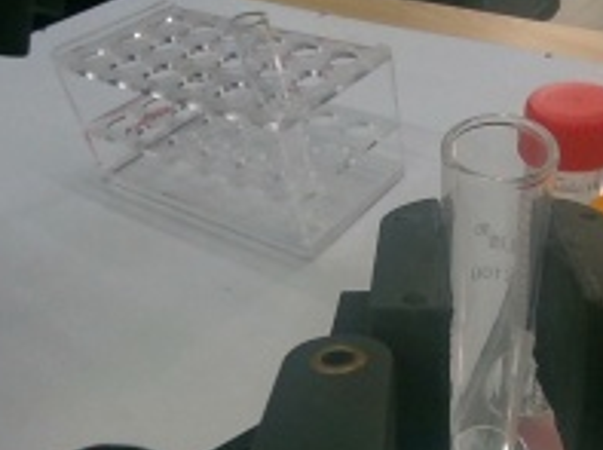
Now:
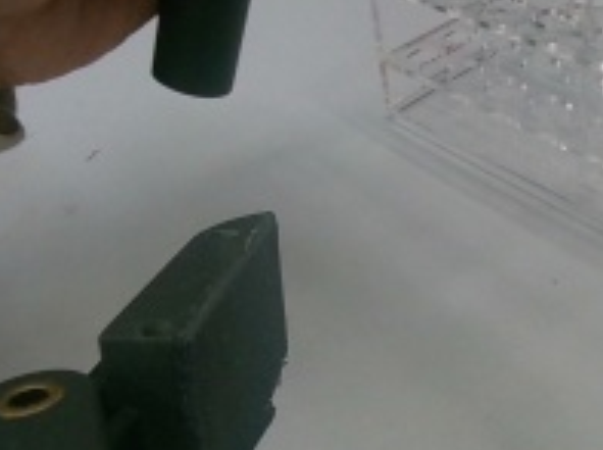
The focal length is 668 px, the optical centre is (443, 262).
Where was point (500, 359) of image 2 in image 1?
[174, 356]
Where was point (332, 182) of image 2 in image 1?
[45, 238]
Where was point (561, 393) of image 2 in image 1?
[220, 372]
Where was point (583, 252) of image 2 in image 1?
[256, 264]
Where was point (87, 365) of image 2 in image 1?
out of view
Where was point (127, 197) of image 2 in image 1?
out of view
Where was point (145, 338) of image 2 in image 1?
on the gripper
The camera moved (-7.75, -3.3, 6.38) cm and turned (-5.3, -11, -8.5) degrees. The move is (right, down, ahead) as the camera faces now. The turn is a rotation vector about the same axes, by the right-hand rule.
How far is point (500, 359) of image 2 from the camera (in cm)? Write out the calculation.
Match in image 1: (174, 356)
Lens distortion: small
Without the rotation = (174, 356) rotated by (5.3, 11, 8.5) degrees = (309, 261)
Disparity in x = 309 - 500 = -191 px
Pixels from centre = 309 - 443 = -134 px
Depth = (focal length · move right - pixels from centre · move ahead) / disparity = (668 · (-7.75) - (-134) · 6.38) / (-191) = (-5177 - (-854.92)) / (-191) = -4322.08 / (-191) = 22.6 cm
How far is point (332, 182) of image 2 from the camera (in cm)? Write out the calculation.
Match in image 1: (45, 238)
Lens distortion: small
Without the rotation = (45, 238) rotated by (5.3, 11, 8.5) degrees = (211, 135)
Disparity in x = 211 - 332 = -121 px
Pixels from centre = 211 - 443 = -232 px
Depth = (focal length · move right - pixels from centre · move ahead) / disparity = (668 · (-7.75) - (-232) · 6.38) / (-121) = (-5177 - (-1480.16)) / (-121) = -3696.84 / (-121) = 30.6 cm
